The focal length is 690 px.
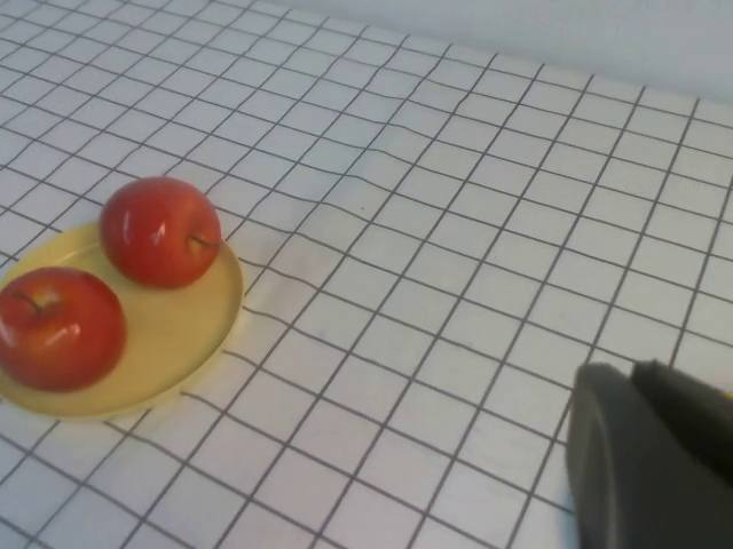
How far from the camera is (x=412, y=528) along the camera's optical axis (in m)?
0.417

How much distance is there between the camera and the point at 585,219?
58.3 centimetres

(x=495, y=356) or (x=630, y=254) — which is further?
(x=630, y=254)

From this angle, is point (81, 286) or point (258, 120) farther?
point (258, 120)

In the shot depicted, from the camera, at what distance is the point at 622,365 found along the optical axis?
0.484 meters

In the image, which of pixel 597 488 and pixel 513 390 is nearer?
pixel 597 488

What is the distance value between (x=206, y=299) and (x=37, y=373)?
0.452 feet

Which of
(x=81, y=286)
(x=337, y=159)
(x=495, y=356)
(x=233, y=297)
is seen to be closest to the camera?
(x=81, y=286)

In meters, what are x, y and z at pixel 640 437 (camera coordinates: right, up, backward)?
(0.034, -0.018, -0.086)

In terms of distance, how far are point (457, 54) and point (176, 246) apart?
422mm

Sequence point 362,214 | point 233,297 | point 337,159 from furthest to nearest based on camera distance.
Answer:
point 337,159 > point 362,214 > point 233,297

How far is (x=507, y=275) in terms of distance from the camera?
0.547m

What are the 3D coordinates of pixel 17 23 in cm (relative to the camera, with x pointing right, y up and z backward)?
(-43.1, 33.2, -87.1)

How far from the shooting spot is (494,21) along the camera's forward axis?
2.360ft

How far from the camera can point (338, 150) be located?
2.182 ft

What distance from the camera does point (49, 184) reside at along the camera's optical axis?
65.4cm

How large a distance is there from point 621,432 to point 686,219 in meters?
0.545

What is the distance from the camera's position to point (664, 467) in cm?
7.7

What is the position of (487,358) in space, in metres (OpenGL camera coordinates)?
(0.088, -0.049, -0.495)

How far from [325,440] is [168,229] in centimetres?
18.5

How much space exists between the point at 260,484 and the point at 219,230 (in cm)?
19.7

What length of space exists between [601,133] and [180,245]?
0.404 m

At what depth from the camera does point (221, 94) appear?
2.426 feet
